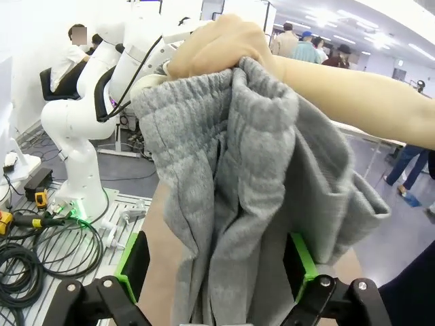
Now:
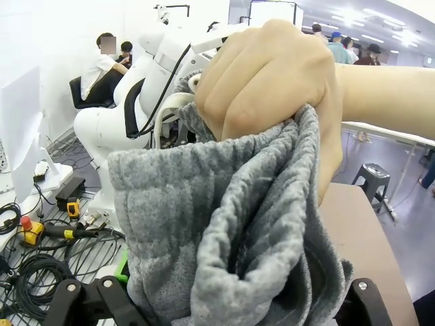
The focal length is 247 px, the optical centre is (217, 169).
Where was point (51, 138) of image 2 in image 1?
[19, 130]
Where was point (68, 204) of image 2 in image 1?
[36, 194]
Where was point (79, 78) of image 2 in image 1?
[49, 70]
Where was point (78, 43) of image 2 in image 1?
[50, 34]
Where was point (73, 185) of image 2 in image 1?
[41, 176]
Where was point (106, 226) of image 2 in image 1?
[72, 215]
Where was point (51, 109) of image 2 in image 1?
[20, 101]
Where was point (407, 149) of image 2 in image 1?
[373, 147]
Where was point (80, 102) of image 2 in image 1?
[49, 94]
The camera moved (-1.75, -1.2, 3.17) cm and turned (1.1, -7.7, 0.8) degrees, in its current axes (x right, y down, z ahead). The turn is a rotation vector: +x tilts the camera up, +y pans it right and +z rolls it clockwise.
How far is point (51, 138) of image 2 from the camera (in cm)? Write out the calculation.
Same point in image 1: (19, 130)
Lens distortion: too large to triangulate
Depth: about 254.3 cm
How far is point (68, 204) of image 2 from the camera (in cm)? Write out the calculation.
Same point in image 1: (36, 194)
Lens distortion: too large to triangulate
Depth: about 75.2 cm
